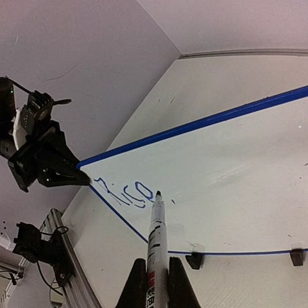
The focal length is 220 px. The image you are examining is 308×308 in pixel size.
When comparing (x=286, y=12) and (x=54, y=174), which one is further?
(x=286, y=12)

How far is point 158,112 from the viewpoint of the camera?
648 millimetres

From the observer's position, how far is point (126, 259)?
1.390 feet

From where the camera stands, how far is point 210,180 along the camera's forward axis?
0.659ft

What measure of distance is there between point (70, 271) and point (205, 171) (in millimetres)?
489

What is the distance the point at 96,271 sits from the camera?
0.46 meters

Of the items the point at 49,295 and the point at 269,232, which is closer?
the point at 269,232

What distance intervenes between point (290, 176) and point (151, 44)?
28.03 inches

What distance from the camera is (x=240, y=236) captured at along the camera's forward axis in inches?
9.61

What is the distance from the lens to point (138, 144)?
205mm

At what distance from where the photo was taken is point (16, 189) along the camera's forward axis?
62.3 cm

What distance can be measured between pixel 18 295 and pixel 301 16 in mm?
1223

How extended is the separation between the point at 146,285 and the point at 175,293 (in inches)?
0.57

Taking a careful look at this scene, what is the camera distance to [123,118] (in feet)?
2.47

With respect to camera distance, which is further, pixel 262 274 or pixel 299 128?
pixel 262 274

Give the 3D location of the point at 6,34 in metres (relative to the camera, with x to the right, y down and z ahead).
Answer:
(-0.431, -0.348, 0.482)

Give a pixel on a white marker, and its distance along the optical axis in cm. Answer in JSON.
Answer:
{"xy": [156, 238], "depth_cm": 11.0}

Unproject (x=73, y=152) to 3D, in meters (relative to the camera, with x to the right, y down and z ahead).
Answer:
(-0.263, -0.003, 0.691)
